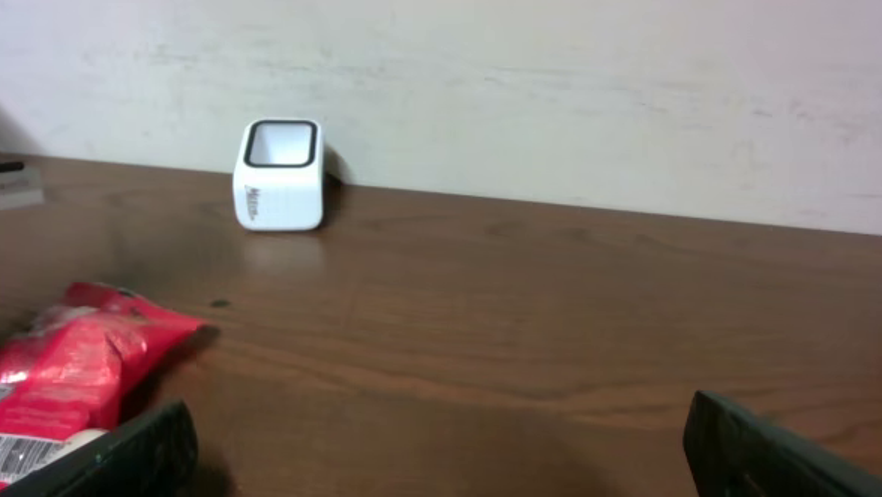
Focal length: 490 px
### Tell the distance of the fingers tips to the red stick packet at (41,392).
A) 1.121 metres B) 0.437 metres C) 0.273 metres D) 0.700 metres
C) 0.273 metres

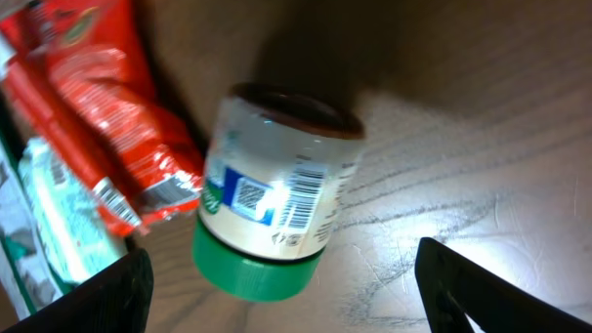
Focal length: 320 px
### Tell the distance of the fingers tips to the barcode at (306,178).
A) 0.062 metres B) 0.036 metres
B) 0.036 metres

